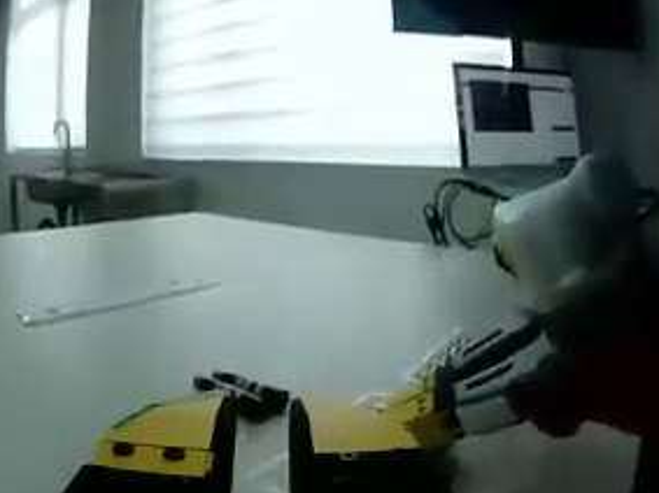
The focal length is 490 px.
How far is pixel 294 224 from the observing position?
2.04 metres

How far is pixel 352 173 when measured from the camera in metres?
1.81

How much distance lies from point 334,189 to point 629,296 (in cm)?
167.8

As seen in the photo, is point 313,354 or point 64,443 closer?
point 64,443

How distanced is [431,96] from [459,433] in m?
1.49

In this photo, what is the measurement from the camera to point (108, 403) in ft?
1.32

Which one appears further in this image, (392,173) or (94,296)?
(392,173)

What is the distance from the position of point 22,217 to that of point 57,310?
241.5 centimetres

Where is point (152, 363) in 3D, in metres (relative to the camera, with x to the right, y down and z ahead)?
(-0.190, 0.133, 0.506)

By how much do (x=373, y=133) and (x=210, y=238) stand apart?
0.80 meters

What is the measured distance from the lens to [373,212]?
1.79 m

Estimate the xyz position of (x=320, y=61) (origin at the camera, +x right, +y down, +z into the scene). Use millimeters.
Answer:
(-24, -712, 1813)

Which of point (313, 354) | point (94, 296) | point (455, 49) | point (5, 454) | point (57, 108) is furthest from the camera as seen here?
point (57, 108)

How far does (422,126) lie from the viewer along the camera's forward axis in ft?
5.35

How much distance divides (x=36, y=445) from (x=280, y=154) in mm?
1771

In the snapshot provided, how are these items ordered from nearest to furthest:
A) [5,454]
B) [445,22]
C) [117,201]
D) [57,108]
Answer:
[5,454], [445,22], [117,201], [57,108]

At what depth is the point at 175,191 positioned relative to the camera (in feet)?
7.64

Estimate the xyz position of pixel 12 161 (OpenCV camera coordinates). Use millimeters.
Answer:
(-2807, -720, 3690)

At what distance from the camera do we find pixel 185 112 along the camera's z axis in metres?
2.29

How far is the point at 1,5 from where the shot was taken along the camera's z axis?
3.62 meters

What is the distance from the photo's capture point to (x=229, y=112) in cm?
212.9

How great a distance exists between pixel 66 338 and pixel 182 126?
1.94m

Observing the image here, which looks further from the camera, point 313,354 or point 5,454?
point 313,354
